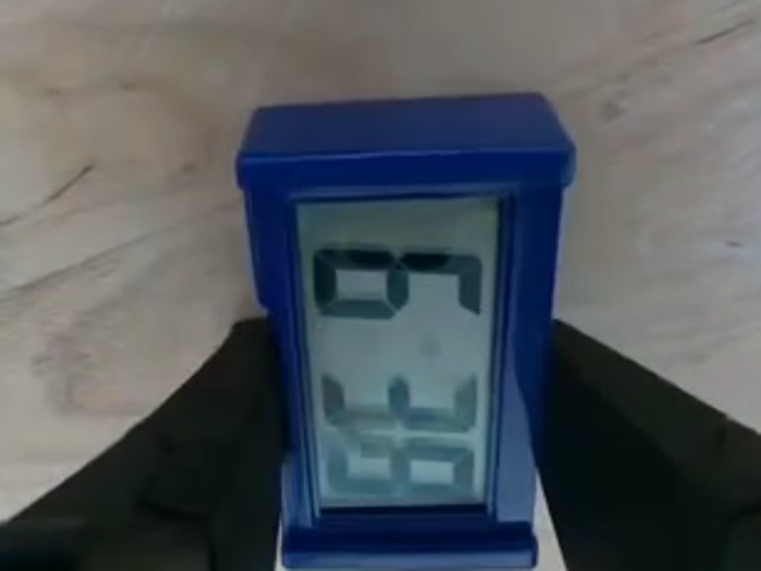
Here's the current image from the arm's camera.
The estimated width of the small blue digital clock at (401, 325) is 0.032 m.
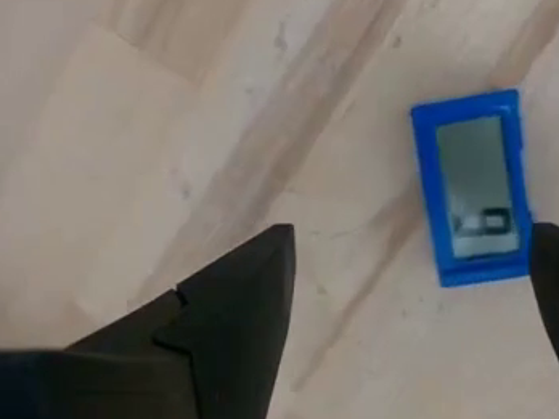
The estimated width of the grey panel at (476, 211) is 0.020 m.
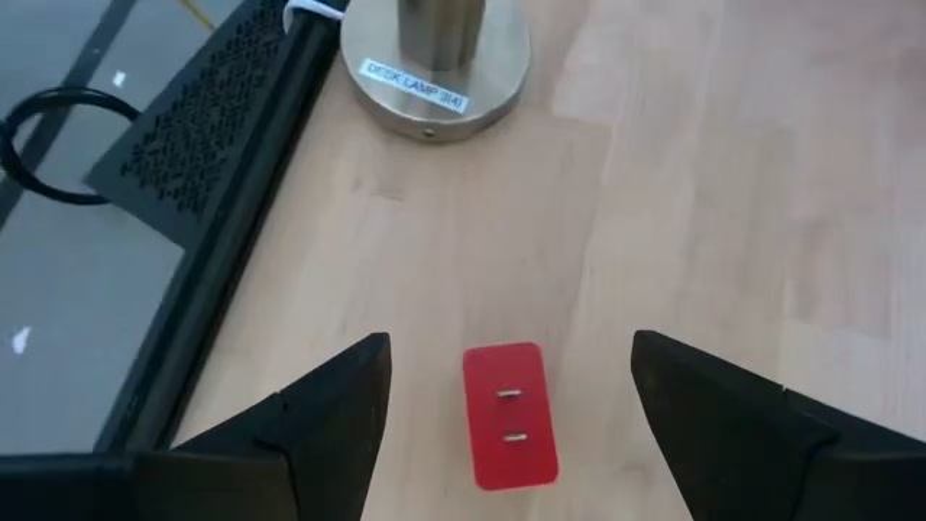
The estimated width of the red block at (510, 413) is 0.027 m.
